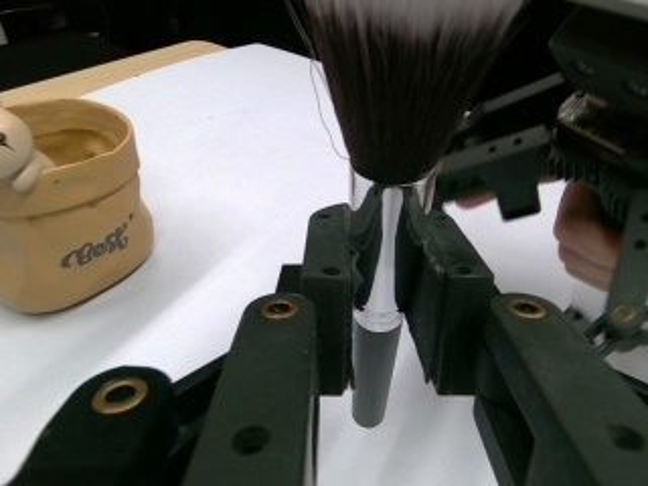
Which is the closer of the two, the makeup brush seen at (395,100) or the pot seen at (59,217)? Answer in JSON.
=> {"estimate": "makeup brush"}
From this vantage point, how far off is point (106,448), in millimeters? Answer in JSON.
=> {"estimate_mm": 51}
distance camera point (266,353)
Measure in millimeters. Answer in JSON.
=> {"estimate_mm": 64}
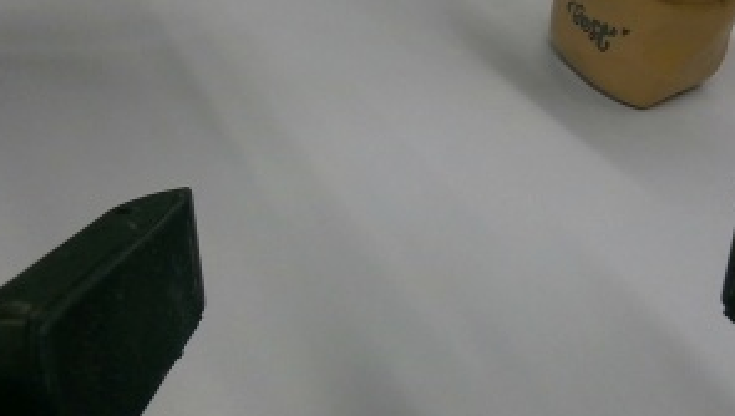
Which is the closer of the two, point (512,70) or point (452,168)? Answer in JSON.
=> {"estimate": "point (452,168)"}
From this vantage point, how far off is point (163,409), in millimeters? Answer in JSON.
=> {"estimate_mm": 178}
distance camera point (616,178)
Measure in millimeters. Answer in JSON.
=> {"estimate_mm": 221}
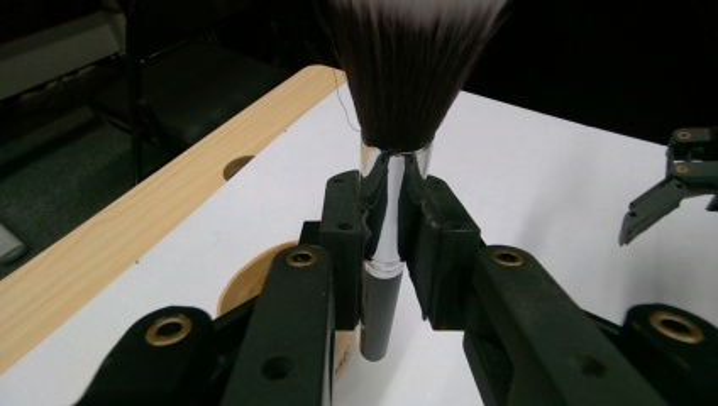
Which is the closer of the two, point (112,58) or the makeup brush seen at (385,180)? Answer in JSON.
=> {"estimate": "makeup brush seen at (385,180)"}
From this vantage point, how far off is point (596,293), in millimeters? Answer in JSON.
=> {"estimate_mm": 288}
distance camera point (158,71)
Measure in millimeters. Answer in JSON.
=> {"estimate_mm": 923}
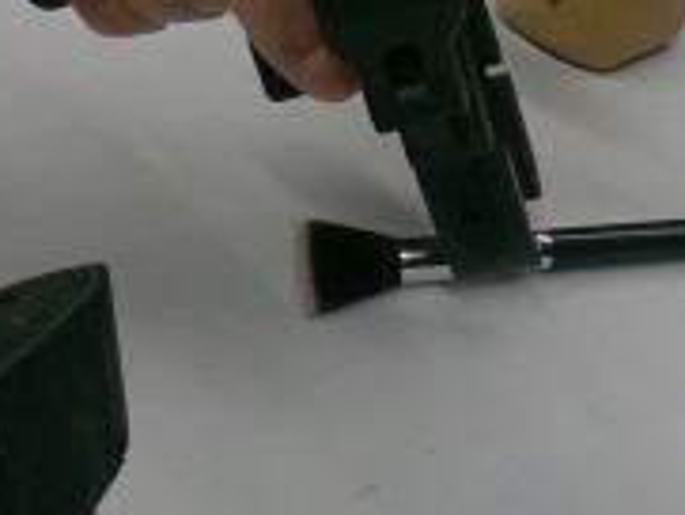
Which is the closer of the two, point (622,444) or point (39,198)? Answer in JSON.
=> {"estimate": "point (622,444)"}
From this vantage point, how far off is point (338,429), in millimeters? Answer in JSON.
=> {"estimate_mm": 212}
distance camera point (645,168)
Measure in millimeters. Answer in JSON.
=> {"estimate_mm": 282}
